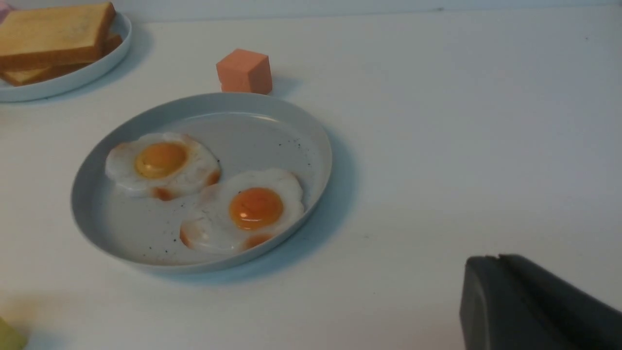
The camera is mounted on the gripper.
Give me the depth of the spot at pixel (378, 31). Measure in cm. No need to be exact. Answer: 50
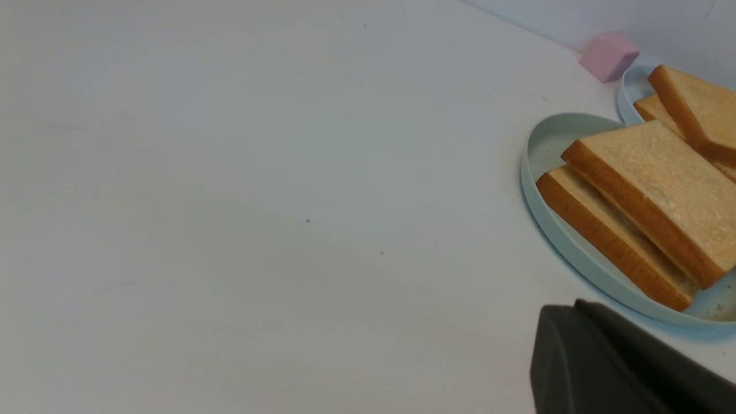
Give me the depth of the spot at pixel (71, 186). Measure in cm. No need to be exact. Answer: 24
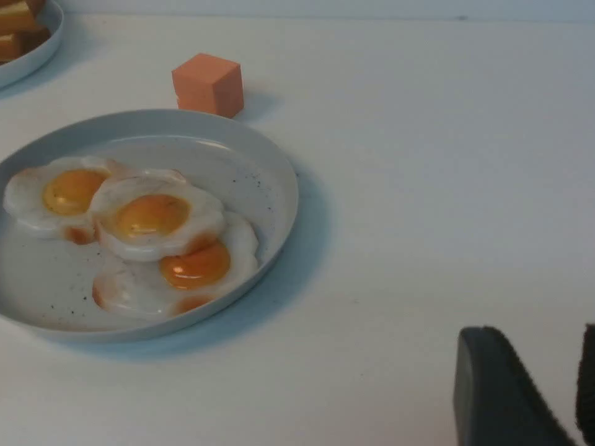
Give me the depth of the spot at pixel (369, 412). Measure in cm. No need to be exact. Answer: 24
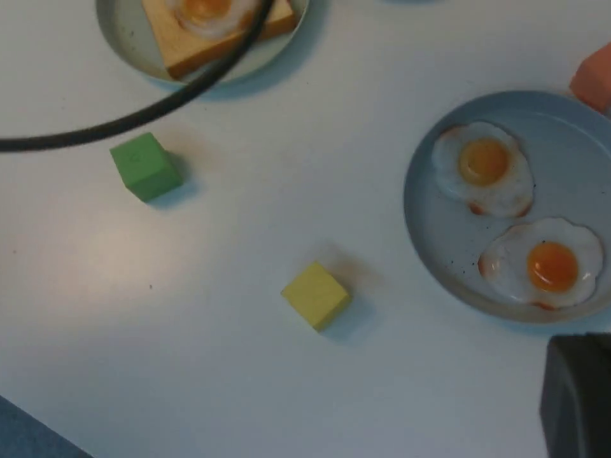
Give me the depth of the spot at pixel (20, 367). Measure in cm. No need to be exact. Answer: 46
